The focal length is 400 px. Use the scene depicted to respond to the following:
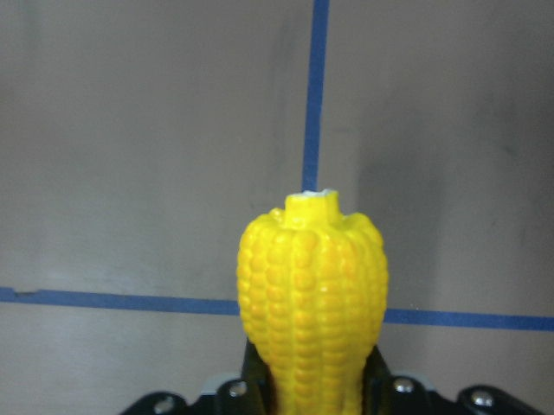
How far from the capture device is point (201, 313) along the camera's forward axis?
262 millimetres

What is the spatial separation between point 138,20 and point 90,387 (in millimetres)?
239

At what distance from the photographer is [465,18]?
0.251m

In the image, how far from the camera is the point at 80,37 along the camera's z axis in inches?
9.74

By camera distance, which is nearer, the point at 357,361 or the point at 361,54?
the point at 357,361

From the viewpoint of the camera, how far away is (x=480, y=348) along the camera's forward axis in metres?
0.267

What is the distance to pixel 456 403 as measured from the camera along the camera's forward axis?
0.343 feet

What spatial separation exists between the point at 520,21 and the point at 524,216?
12.4cm

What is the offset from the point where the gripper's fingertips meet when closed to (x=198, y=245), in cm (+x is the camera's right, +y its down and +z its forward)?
(-6.3, -3.4, 9.8)

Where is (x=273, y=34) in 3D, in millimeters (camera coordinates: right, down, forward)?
(-3, -109, 249)

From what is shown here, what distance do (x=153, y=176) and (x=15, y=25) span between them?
0.125 metres

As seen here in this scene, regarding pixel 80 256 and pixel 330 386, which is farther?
pixel 80 256

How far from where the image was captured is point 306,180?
0.257 metres

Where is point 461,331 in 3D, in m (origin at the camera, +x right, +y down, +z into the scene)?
(0.122, 0.082, 0.266)

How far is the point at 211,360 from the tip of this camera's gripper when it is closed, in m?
0.125

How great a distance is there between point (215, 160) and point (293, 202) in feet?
0.459

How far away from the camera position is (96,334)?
0.262 meters

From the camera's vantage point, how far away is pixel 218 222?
258 millimetres

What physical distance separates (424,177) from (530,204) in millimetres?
72

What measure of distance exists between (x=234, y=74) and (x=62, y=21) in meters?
0.110

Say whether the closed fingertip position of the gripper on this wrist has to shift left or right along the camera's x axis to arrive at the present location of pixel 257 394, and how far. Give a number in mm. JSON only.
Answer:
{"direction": "left", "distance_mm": 18}

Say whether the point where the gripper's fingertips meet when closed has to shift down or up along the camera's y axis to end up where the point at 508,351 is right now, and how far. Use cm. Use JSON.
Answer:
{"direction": "down", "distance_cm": 3.8}

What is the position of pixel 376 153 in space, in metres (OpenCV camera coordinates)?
(0.063, -0.035, 0.256)

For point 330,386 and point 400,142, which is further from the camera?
point 400,142

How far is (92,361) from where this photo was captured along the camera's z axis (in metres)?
0.263
